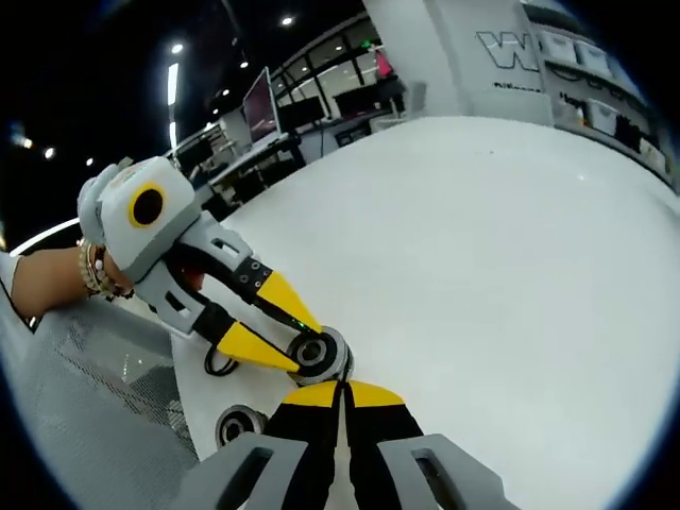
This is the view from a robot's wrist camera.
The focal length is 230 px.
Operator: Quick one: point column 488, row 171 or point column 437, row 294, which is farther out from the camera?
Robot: Point column 488, row 171.
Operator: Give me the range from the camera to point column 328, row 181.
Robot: Roughly 40.7 cm.
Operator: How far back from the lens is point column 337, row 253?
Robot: Roughly 22.6 cm.
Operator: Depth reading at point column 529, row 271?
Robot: Roughly 12.8 cm.
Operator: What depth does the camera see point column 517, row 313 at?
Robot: Roughly 11.2 cm.
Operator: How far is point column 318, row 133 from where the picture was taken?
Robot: Roughly 176.8 cm.
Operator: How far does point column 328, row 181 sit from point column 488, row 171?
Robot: Roughly 28.4 cm.
